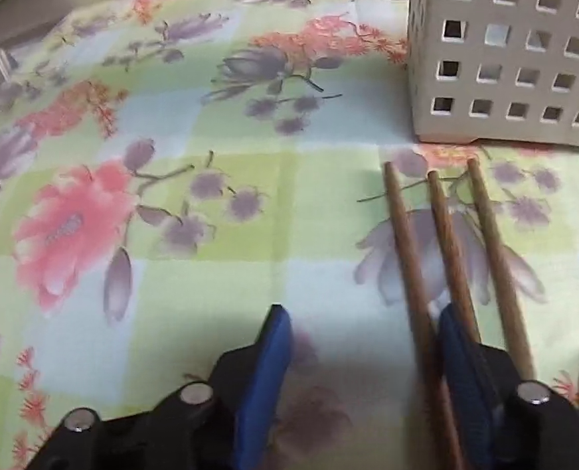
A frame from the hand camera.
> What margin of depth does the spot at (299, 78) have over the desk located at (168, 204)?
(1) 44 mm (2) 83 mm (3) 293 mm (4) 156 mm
(1) 44 mm
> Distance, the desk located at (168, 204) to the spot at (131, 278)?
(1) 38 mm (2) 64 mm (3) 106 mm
(1) 38 mm
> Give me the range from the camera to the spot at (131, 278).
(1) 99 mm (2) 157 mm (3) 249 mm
(2) 157 mm
